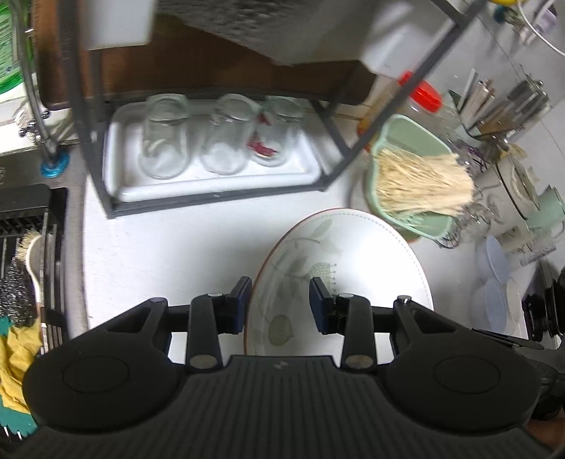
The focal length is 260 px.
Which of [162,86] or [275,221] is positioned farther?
[275,221]

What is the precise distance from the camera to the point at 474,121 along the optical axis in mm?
409

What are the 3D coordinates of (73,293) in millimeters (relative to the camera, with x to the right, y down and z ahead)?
(-207, 71, 196)

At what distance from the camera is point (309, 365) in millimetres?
59

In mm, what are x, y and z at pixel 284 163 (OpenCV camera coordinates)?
(4, -82, 367)

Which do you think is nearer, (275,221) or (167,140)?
(167,140)

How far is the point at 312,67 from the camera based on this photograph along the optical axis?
0.27 meters

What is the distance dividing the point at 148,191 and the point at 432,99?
1.465 ft

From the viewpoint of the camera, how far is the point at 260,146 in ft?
1.09

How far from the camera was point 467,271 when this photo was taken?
0.45 m

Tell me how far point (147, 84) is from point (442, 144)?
1.211 feet

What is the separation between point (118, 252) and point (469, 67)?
704 millimetres

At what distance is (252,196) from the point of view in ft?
1.07

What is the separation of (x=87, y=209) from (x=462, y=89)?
717 millimetres

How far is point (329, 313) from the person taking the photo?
0.360ft

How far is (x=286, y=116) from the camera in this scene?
300 millimetres

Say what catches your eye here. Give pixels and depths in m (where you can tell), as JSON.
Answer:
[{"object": "drain rack", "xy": [32, 226]}, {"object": "black rack", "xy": [335, 135], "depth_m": 0.334}]

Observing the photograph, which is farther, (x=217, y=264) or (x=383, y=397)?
(x=217, y=264)
